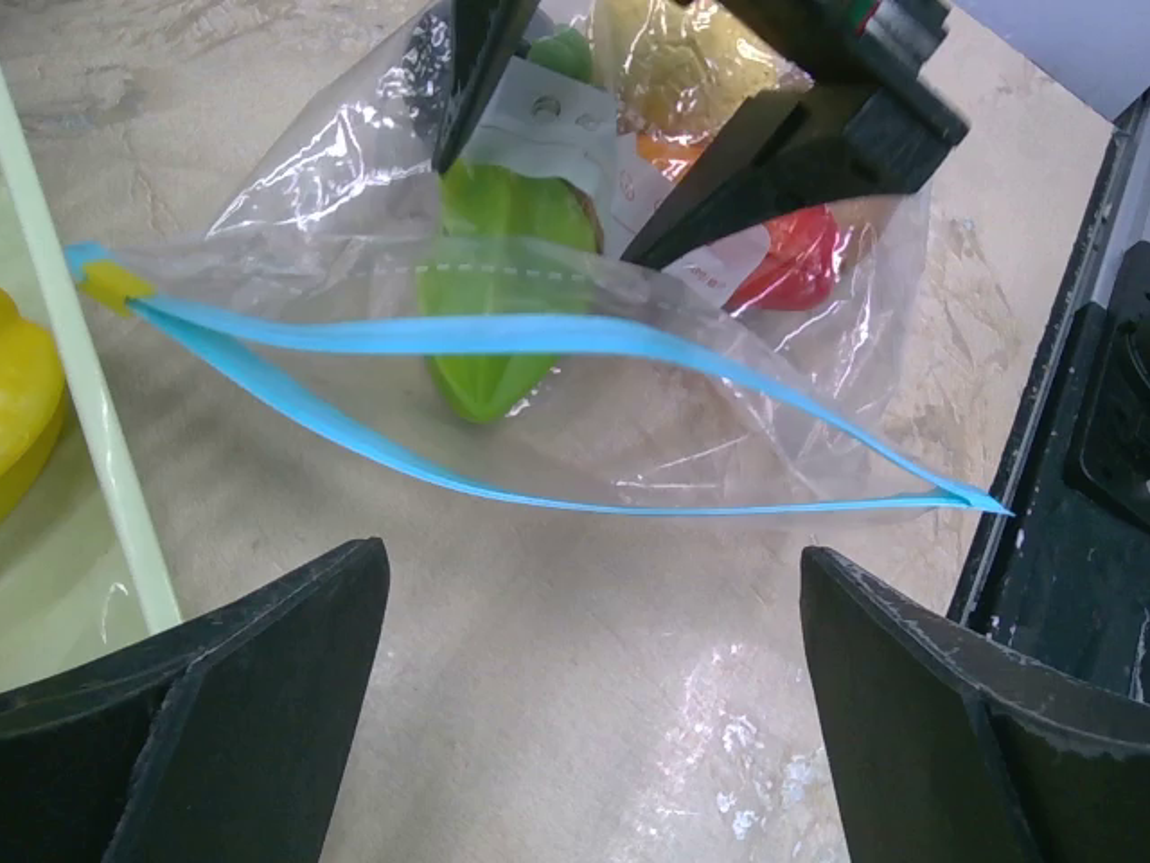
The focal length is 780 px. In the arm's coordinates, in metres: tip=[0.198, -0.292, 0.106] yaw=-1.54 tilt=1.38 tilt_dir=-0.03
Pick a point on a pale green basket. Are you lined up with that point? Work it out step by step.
Pale green basket: pixel (60, 592)
Going straight down, the gripper lands at: (500, 678)
Error right in the image ≈ -0.117 m
Error up in the image ≈ 0.011 m
Image right, in the arm's axes = (cos(yaw), sin(yaw)) = (cos(-1.54), sin(-1.54)) = (0.031, -1.000)
Image up, in the arm's axes = (-sin(yaw), cos(yaw)) = (1.000, 0.031)
Move = error right * image right + error up * image up = -0.117 * (0.031, -1.000) + 0.011 * (1.000, 0.031) = (0.007, 0.117) m
New position = tip + move = (0.198, -0.292) + (0.007, 0.117) = (0.205, -0.175) m
Distance to move = sqrt(0.007^2 + 0.117^2) = 0.117 m
Lined up (within 0.02 m)? 0.117 >= 0.02, so no
